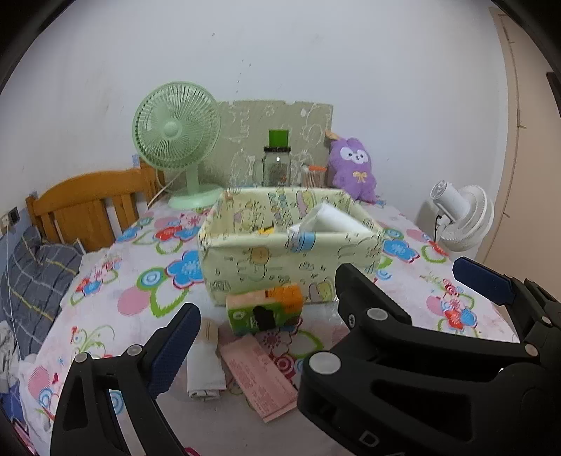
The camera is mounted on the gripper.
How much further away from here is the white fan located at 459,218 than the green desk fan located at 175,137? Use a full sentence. Along the optical axis, the white fan located at 459,218 is offset behind the green desk fan located at 175,137 by 8.7 inches.
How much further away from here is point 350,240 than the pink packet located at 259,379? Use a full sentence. Along the optical axis, point 350,240 is offset behind the pink packet located at 259,379 by 1.7 inches.
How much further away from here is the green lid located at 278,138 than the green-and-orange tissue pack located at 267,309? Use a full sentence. Along the optical axis, the green lid located at 278,138 is offset behind the green-and-orange tissue pack located at 267,309 by 12.1 inches.
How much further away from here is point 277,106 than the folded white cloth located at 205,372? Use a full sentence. Along the optical axis, point 277,106 is offset behind the folded white cloth located at 205,372 by 15.8 inches.
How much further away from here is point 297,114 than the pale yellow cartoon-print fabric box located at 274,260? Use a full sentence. Along the optical axis, point 297,114 is offset behind the pale yellow cartoon-print fabric box located at 274,260 by 14.4 inches.
